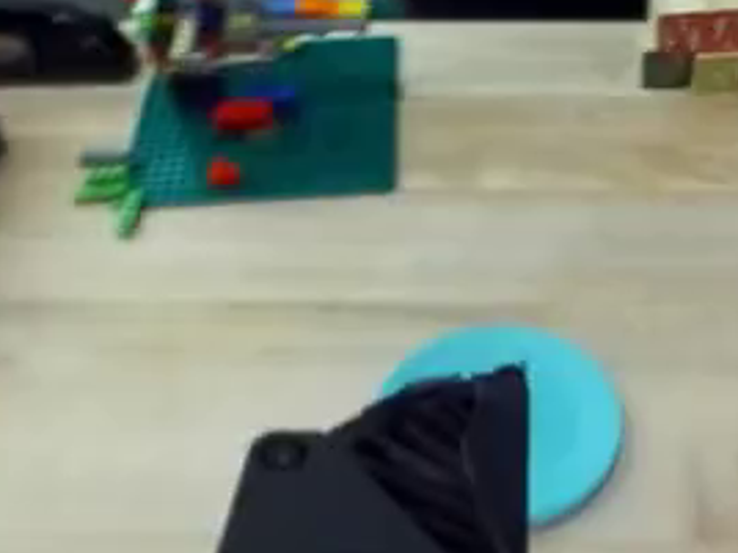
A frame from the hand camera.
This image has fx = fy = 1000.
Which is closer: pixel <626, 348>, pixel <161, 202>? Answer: pixel <626, 348>
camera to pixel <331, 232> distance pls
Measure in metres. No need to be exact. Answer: 0.57
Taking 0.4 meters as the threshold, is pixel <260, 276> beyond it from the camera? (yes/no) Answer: yes
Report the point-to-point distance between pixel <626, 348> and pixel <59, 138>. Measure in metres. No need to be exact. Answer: 0.38
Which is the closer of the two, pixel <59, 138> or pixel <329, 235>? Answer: pixel <329, 235>
